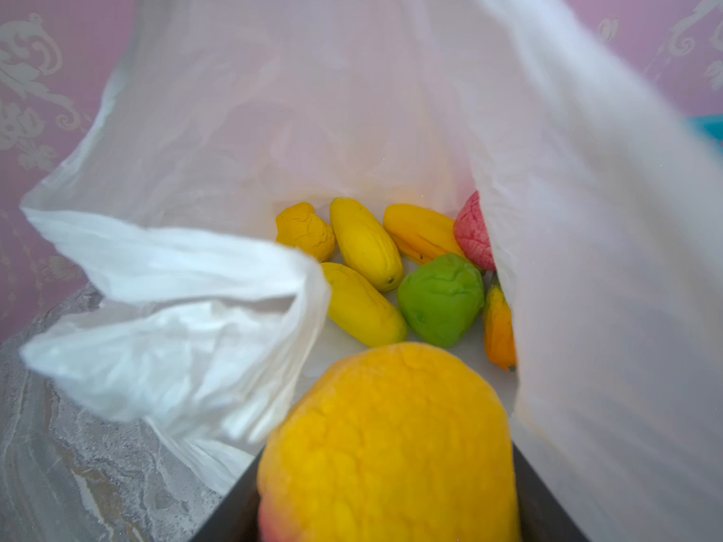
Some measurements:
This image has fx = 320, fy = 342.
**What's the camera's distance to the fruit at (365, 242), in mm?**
330

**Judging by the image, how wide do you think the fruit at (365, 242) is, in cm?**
5.3

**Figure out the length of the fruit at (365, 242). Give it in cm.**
11.6

